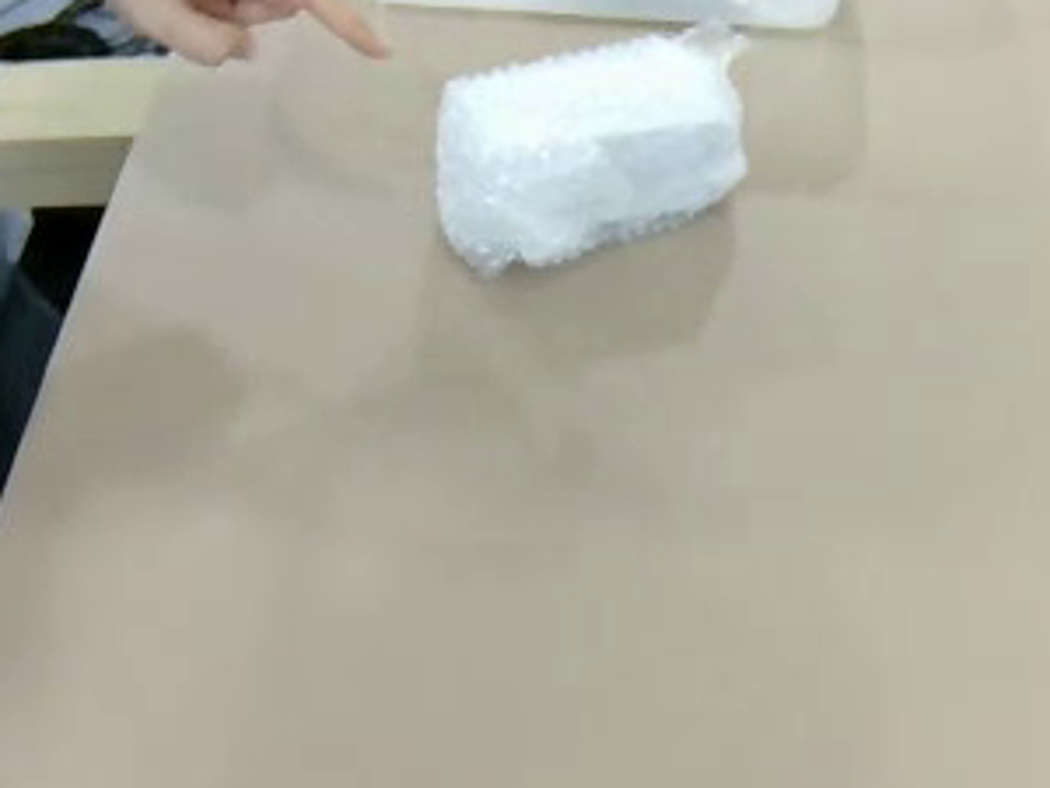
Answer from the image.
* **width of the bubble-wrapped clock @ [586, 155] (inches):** 3.8
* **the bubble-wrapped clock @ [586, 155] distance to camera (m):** 0.578
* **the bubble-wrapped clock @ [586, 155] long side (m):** 0.152
